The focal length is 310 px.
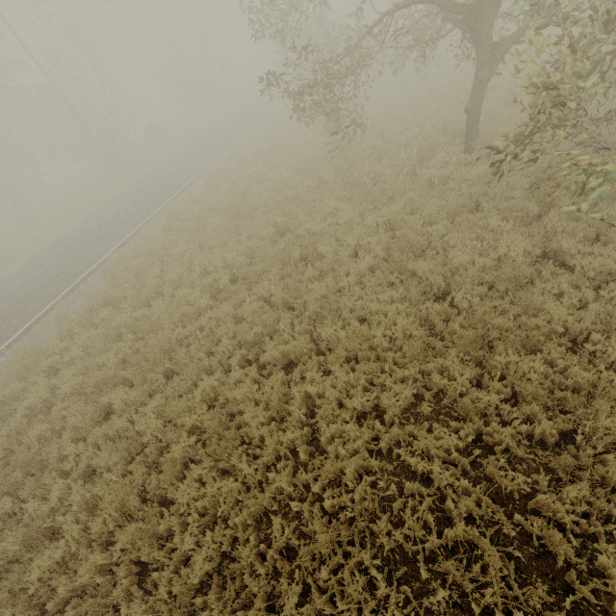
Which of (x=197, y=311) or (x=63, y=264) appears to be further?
(x=63, y=264)

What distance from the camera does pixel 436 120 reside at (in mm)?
13469

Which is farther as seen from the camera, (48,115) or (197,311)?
(48,115)

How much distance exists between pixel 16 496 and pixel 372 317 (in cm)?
841

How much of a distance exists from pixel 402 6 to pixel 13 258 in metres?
23.1

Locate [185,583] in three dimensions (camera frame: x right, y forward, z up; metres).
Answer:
(-1.79, 4.50, -4.03)

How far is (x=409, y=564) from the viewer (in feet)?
12.9

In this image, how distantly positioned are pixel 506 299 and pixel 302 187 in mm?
9239

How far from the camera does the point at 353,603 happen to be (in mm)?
3744

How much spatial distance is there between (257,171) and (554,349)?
43.3 feet

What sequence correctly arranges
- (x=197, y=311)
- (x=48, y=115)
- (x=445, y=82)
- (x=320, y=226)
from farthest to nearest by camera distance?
(x=48, y=115), (x=445, y=82), (x=320, y=226), (x=197, y=311)

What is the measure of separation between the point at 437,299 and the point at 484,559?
4514 mm

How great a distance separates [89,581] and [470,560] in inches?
218

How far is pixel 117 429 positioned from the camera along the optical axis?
655 cm

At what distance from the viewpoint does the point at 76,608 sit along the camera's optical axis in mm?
4254

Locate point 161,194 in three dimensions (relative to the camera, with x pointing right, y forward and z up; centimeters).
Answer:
(-838, 1758, 645)

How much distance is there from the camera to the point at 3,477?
270 inches

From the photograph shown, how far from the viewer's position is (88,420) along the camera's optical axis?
23.0ft

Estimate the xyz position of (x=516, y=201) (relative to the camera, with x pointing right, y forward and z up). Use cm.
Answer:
(489, 723, 250)

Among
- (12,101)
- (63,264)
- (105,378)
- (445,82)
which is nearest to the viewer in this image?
(105,378)

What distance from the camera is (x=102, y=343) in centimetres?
866

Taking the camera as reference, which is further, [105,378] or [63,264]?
[63,264]

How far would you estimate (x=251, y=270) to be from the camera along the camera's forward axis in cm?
908
